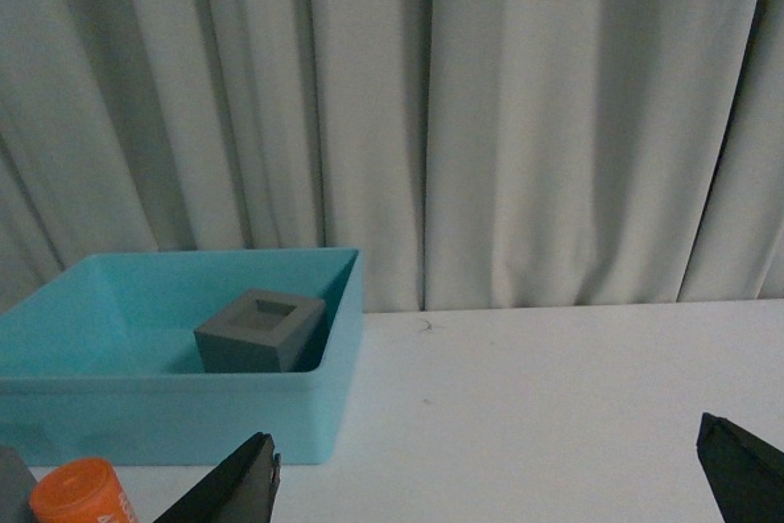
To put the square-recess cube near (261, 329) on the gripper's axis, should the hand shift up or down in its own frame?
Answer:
Down.
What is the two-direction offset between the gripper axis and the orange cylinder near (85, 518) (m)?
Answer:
0.218m to the left and 0.199m down.
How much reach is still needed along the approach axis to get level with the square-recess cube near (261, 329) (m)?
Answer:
0.349m.
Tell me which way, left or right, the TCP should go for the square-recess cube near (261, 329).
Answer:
Left.
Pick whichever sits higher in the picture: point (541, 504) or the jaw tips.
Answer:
The jaw tips.
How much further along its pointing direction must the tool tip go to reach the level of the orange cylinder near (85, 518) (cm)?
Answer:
14.1cm.
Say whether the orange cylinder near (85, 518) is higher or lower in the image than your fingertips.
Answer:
Lower.
